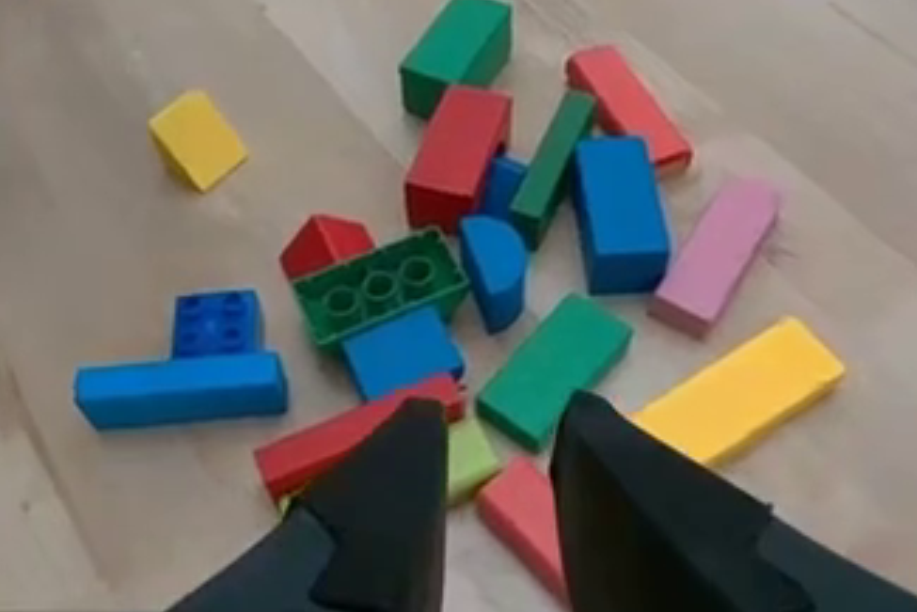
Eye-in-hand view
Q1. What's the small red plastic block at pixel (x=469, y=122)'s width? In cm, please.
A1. 3.1 cm

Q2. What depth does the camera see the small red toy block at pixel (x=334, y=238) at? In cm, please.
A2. 37.7 cm

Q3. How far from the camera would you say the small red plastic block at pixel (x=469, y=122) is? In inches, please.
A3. 15.5 in

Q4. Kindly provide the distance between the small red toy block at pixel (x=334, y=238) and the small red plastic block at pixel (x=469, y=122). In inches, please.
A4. 3.1 in

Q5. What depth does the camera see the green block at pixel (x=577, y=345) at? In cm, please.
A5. 34.8 cm

